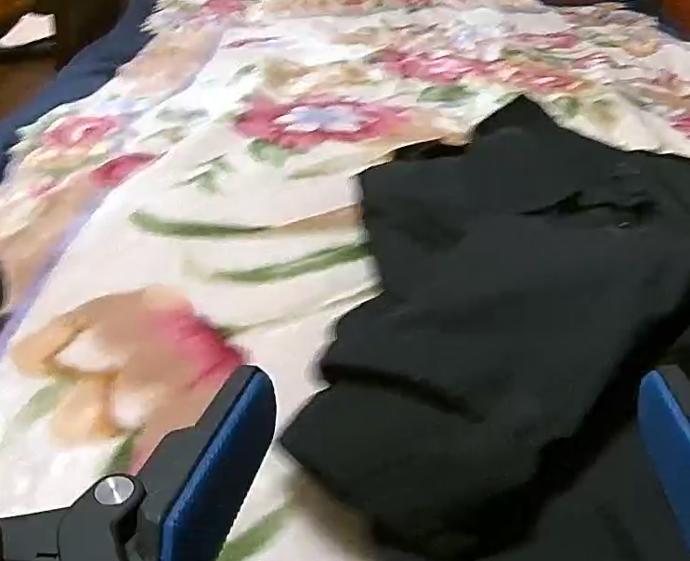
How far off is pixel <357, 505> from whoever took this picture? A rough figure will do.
0.21m.
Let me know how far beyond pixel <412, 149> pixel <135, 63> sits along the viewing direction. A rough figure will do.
0.43m.
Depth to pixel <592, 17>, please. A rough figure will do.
1.25m.
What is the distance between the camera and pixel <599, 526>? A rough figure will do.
0.21m.
